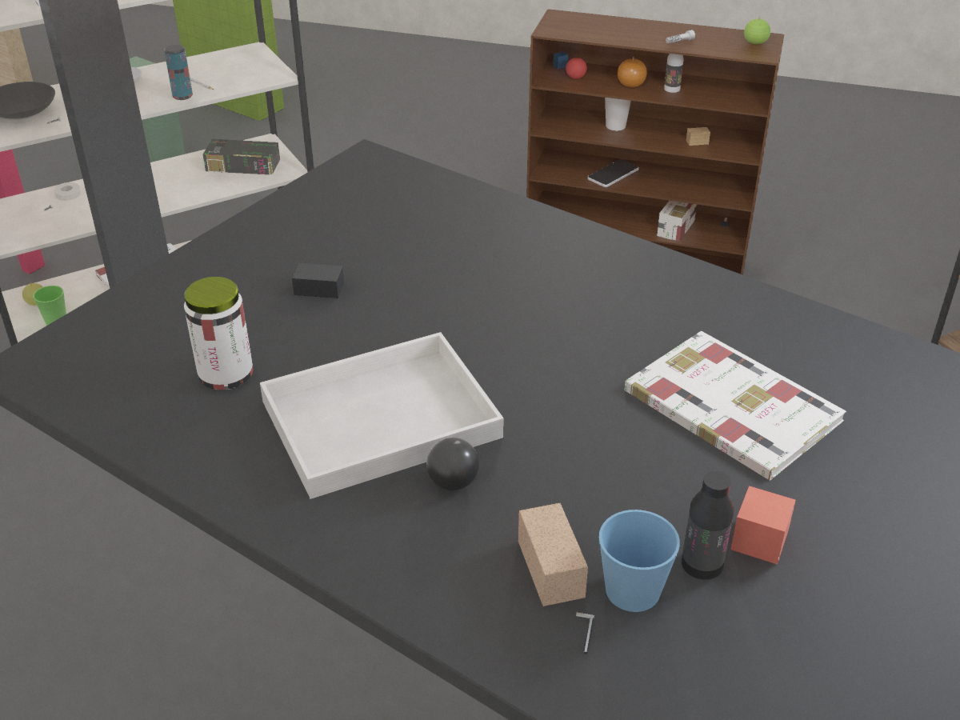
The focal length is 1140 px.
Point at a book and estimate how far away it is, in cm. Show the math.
Position in the image: (735, 404)
Edges: (663, 356), (810, 447)
Size in the image = sqrt((810 - 663)^2 + (447 - 356)^2) = 173 px
Real size: about 25.0 cm
Depth = focal length * real size / size in the image = 1140 * 25.0 / 173 = 164.7 cm
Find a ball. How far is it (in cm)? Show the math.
Position in the image: (453, 463)
Edges: (426, 464), (478, 464)
Size in the image = 478 - 426 = 52 px
Real size: about 6.5 cm
Depth = focal length * real size / size in the image = 1140 * 6.5 / 52 = 142.5 cm
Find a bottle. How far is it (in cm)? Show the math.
Position in the image: (708, 528)
Edges: (687, 521), (730, 528)
Size in the image = sqrt((730 - 687)^2 + (528 - 521)^2) = 44 px
Real size: about 4.8 cm
Depth = focal length * real size / size in the image = 1140 * 4.8 / 44 = 124.4 cm
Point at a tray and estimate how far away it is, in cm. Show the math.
Position in the image: (378, 412)
Edges: (282, 441), (475, 380)
Size in the image = sqrt((475 - 282)^2 + (441 - 380)^2) = 202 px
Real size: about 28.0 cm
Depth = focal length * real size / size in the image = 1140 * 28.0 / 202 = 158.0 cm
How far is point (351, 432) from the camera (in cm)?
153.4
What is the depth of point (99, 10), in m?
2.553
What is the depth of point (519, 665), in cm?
124.2
